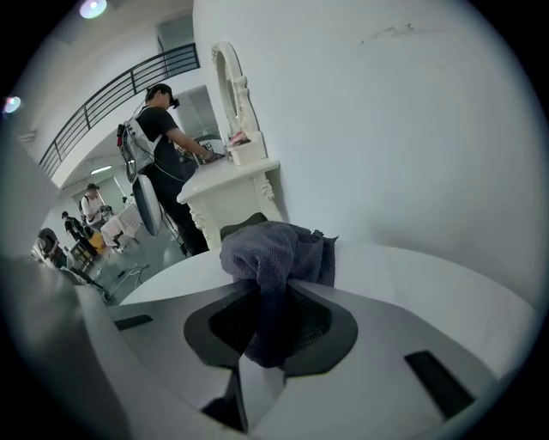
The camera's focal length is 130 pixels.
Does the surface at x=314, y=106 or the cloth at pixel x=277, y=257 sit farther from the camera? surface at x=314, y=106
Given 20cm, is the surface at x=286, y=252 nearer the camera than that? Yes
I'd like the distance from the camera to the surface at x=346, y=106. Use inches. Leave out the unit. 7.0
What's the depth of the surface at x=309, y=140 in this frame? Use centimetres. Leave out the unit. 31.6
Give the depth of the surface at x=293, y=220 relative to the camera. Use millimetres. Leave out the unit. 651
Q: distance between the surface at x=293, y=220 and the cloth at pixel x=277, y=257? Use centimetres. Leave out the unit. 56.1
